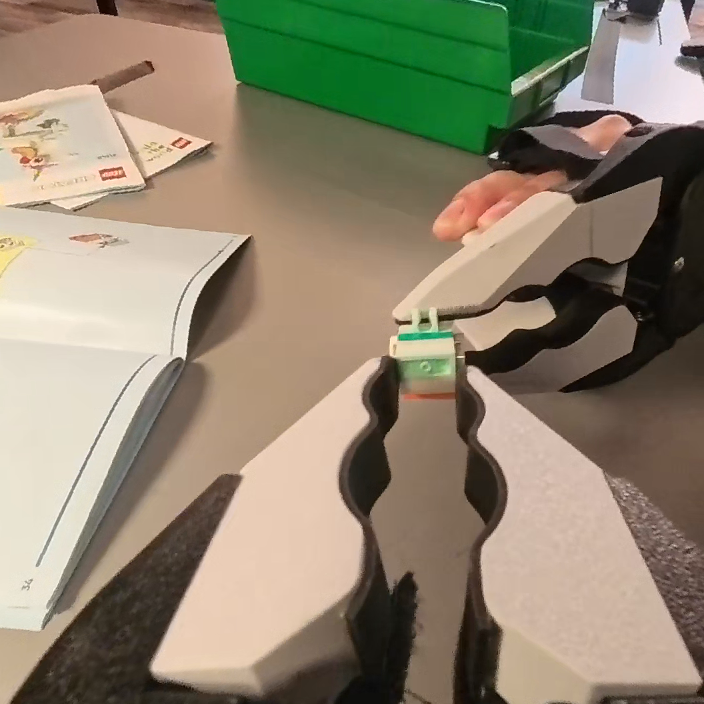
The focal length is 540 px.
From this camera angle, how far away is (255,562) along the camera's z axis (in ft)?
0.253

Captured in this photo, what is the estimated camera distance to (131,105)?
0.523 meters

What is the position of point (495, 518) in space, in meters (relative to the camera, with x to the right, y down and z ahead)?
(0.024, 0.028, 0.084)

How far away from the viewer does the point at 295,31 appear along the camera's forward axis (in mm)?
499

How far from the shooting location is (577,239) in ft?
0.557

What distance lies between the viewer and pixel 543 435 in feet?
0.328

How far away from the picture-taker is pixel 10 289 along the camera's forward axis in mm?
284

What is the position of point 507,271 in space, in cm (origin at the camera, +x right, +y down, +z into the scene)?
(4.8, -2.3, 16.2)

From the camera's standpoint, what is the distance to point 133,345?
0.272 m

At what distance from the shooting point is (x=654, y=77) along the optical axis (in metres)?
0.858

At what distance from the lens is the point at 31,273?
0.290 metres
